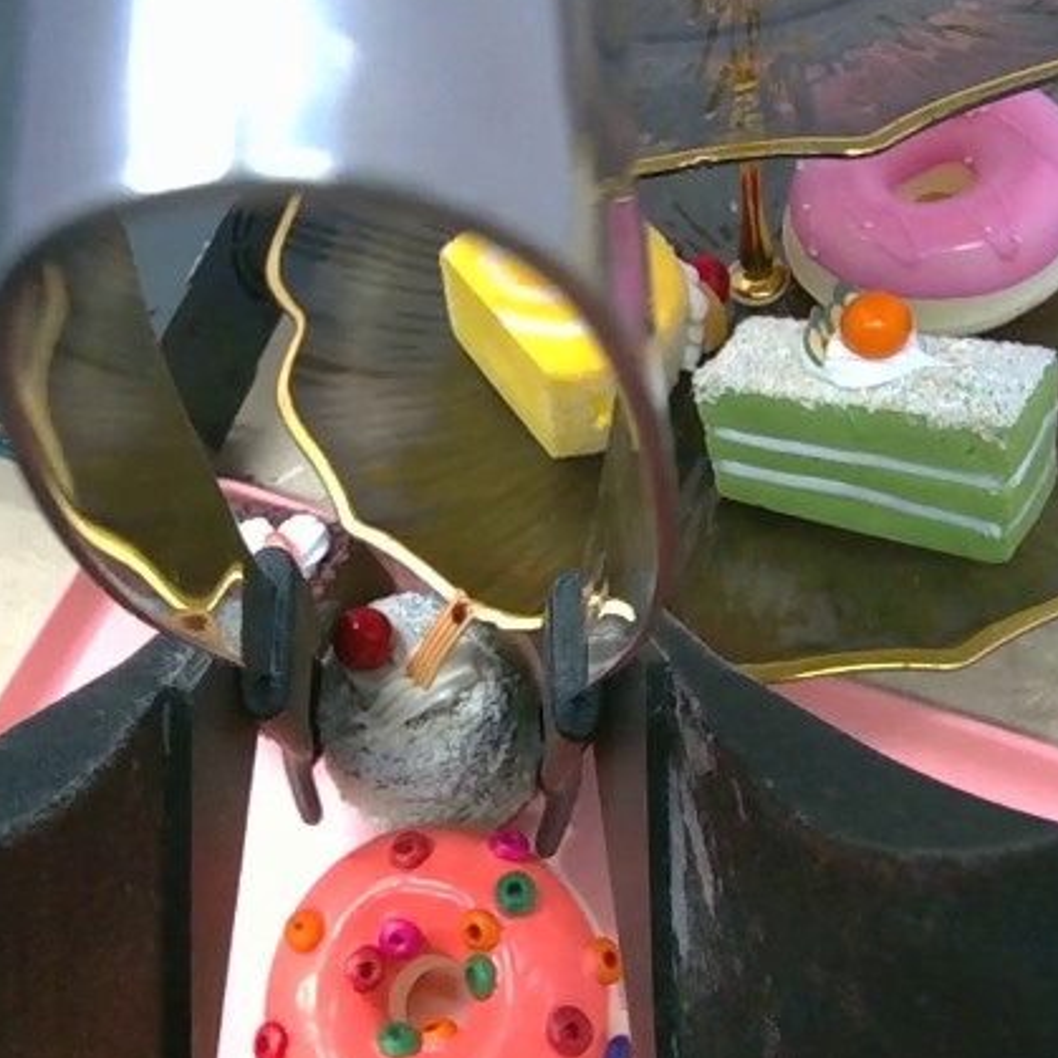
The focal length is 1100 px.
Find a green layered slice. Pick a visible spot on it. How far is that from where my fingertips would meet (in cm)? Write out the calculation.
Where the fingertips would meet: at (425, 597), depth ≈ 15.0 cm
Green layered slice: at (910, 460), depth ≈ 21.0 cm
Ahead = object depth − fingertip depth = 21.0 − 15.0 = 6.0 cm
Right of the fingertips ≈ 9.2 cm
Down from the fingertips ≈ -2.0 cm
Straight-line distance = √(ahead² + right² + down²) = √(6.0² + 9.2² + (-2.0)²) = 11.2 cm
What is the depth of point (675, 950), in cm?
9.6
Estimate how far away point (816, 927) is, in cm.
6.0
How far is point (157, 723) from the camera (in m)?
0.095
